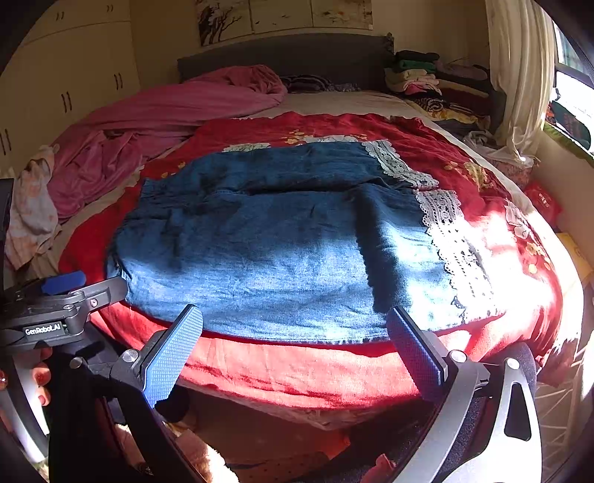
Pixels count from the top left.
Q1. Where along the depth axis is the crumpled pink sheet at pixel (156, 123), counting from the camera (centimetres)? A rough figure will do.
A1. 61 centimetres.

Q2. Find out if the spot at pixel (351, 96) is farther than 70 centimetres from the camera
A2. Yes.

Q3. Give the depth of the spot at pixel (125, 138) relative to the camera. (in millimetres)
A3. 536 millimetres.

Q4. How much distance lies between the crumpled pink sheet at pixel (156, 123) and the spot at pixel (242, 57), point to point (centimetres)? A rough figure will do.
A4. 169 centimetres.

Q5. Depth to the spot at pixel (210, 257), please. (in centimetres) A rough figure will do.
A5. 24 centimetres.

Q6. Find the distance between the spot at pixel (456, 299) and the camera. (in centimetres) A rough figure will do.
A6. 16 centimetres.

